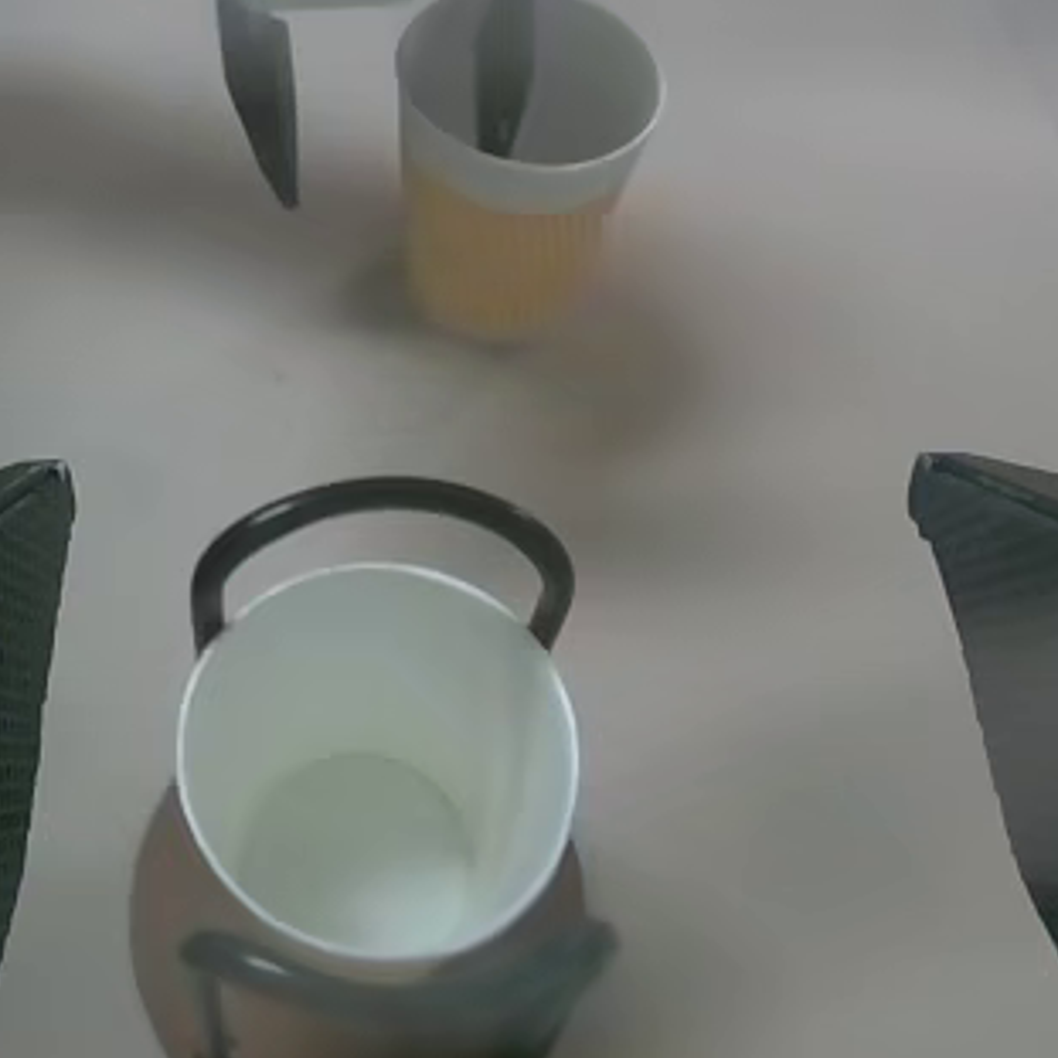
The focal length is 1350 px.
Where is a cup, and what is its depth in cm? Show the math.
Pixel: (501, 226)
Edge pixels: (403, 163), (634, 163)
Size in pixels = 634 − 403 = 231 px
Actual size ≈ 6.1 cm
Distance from the camera = focal length × actual size / size in pixels = 1350 × 6.1 / 231 = 35.6 cm
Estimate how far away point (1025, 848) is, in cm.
8.6
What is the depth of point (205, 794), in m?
0.263
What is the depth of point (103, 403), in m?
0.386
